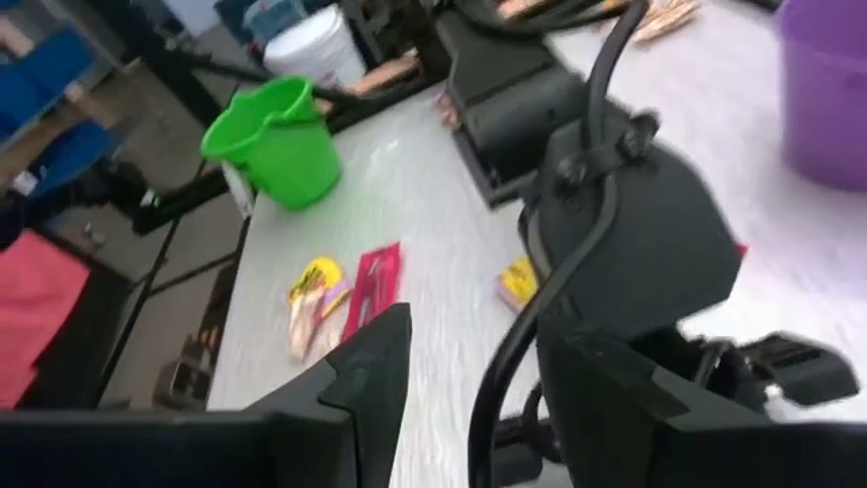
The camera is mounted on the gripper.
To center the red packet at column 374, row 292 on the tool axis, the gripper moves 7.4cm left and 14.6cm down.
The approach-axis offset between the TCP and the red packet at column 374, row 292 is 31.4cm.
